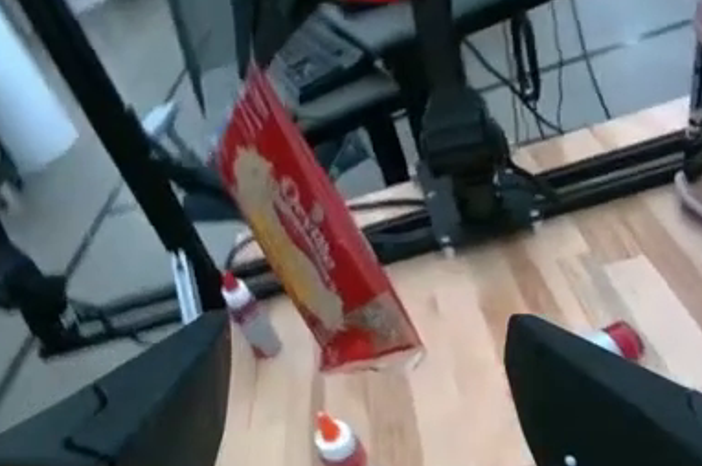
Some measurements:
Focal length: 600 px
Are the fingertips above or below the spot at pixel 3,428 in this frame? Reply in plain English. In the frame, the fingertips are above the spot at pixel 3,428.
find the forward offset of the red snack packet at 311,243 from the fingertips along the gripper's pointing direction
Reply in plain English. The forward offset of the red snack packet at 311,243 from the gripper's fingertips along the gripper's pointing direction is 19.7 cm.
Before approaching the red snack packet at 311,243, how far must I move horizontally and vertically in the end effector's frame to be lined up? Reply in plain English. In the end effector's frame, pointing the fingers straight at the red snack packet at 311,243 calls for a shift of 1.3 cm left and 5.9 cm down.
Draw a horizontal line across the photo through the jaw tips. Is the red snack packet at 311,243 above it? Yes.
